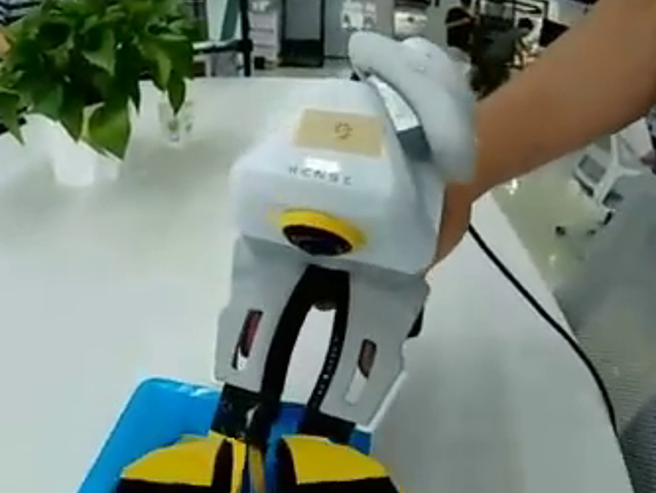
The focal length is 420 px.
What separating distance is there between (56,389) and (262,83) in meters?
1.42

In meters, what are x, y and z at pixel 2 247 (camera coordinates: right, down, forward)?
(-0.383, 0.000, 0.385)

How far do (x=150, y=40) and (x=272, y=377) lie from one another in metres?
0.47

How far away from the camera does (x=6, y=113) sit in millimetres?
431

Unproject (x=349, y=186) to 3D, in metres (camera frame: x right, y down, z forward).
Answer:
(0.006, -0.016, 0.114)

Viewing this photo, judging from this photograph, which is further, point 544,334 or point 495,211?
point 495,211

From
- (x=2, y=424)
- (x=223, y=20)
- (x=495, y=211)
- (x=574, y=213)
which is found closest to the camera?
(x=2, y=424)

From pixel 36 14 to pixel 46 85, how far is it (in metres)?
0.15

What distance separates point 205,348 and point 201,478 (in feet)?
0.74

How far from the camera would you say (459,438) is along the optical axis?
0.24 metres

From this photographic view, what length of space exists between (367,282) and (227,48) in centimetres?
184.9

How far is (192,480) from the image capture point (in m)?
0.08

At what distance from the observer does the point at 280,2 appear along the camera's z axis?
5499mm

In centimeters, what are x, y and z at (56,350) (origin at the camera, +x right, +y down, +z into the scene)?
(-21.0, 8.3, 26.8)

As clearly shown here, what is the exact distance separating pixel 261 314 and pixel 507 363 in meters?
0.23

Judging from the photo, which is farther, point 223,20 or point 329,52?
point 329,52

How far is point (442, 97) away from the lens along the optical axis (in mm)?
118

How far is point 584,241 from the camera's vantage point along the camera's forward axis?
7.585 ft

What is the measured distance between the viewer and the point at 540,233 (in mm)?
2345

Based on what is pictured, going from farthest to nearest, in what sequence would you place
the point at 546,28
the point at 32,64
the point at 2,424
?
the point at 546,28, the point at 32,64, the point at 2,424

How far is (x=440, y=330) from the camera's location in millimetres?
337

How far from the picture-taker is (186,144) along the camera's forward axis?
2.409 feet

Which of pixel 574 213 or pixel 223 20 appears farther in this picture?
pixel 574 213
